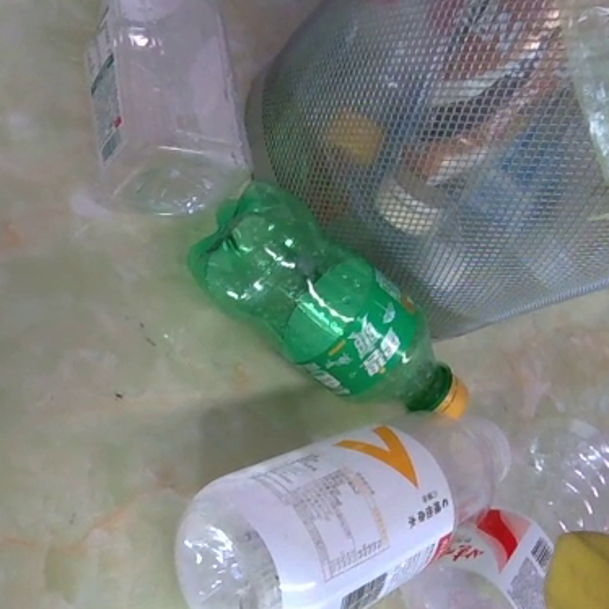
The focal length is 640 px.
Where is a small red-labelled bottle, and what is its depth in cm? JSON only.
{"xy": [487, 585], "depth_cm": 27.9}
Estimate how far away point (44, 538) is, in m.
0.230
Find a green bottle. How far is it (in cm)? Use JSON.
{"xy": [324, 298], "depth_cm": 28.4}
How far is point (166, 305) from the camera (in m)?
0.296
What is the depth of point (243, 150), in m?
0.287
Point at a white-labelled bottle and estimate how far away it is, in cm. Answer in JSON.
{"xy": [324, 543], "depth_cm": 21.5}
